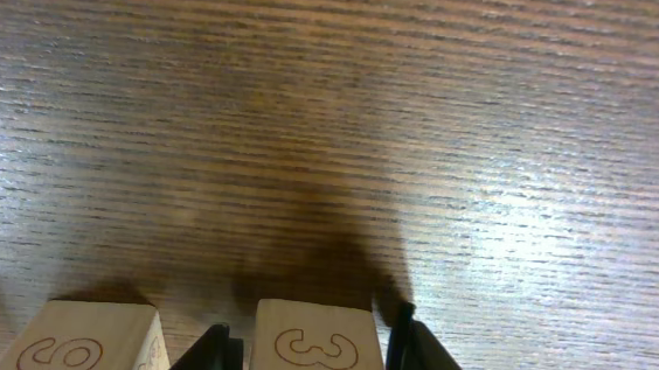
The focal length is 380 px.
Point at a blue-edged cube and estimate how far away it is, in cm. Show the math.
Location: (313, 361)
Endpoints: (251, 355), (382, 363)
Apparent size = √((382 - 251)² + (363 - 355)²) = 131 px
Real size ≈ 2.9 cm
Depth = focal length · real size / apparent size = 380 · 2.9 / 131 = 8.4 cm
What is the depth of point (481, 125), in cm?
7.3
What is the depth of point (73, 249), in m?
0.09
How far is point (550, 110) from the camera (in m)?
0.07
